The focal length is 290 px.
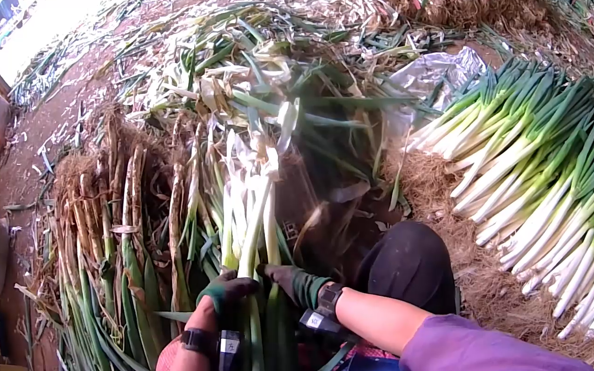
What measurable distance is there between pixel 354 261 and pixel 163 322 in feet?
1.79

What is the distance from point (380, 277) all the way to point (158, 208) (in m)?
0.61

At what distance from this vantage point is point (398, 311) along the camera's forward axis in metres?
0.38

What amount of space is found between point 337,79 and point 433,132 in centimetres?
42.1

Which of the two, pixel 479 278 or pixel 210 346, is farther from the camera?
pixel 479 278

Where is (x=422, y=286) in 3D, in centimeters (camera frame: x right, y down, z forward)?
(20.6, 16.8, 42.2)

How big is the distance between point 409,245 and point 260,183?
1.325 feet

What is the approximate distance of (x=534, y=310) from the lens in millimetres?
485

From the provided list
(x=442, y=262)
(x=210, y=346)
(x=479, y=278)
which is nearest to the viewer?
(x=210, y=346)

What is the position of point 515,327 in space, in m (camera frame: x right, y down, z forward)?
(0.614, 0.408, 0.563)

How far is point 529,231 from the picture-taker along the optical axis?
0.63 metres

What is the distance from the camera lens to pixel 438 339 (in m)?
0.26

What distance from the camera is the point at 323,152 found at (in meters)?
1.00

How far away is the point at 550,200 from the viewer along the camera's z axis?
636mm

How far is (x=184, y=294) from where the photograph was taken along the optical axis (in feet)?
2.07

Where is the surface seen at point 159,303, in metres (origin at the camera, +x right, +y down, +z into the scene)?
(-0.346, 0.281, 0.602)

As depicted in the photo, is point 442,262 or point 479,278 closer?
point 442,262

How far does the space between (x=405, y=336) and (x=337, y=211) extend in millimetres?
638

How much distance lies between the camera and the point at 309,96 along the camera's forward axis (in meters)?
1.01

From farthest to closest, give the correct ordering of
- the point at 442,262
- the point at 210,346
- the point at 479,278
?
the point at 479,278 → the point at 442,262 → the point at 210,346

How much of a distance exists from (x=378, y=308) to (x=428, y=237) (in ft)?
0.54

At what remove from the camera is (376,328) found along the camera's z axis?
15.04 inches
